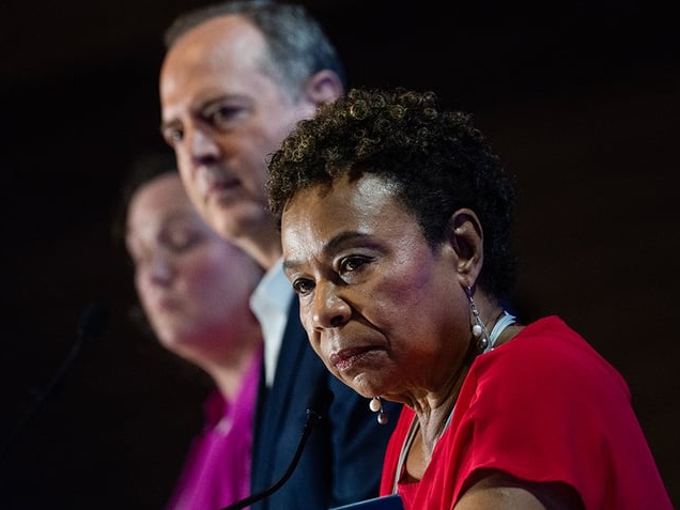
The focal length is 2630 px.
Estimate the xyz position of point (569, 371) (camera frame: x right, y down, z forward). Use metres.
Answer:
(0.26, 0.13, 3.00)

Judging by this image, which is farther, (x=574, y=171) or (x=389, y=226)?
(x=574, y=171)

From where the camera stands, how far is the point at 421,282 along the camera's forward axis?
10.8 feet

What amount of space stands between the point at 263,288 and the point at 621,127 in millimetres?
2901

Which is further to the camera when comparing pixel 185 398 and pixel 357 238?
pixel 185 398

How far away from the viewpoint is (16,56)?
8998 mm

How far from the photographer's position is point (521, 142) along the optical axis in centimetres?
861

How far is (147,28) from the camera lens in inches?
355

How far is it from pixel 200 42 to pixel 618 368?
2.77 meters

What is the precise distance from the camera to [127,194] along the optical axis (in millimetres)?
7815

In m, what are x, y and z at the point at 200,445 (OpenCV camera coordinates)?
(-0.39, 0.53, 7.28)

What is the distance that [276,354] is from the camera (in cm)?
555

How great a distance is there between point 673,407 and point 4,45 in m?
2.57

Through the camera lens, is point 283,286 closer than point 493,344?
No

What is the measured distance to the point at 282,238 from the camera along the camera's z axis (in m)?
3.53

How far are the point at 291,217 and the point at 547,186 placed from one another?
17.0 ft

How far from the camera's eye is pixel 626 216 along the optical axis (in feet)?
27.3

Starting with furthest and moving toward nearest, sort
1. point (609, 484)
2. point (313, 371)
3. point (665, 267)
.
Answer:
point (665, 267), point (313, 371), point (609, 484)

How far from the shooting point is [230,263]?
23.8 feet

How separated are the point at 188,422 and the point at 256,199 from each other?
3.44 meters

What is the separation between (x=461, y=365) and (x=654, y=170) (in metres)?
4.90

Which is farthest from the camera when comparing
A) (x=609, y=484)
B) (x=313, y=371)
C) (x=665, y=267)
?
(x=665, y=267)

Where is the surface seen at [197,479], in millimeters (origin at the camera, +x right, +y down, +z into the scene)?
(-364, 572, 6702)
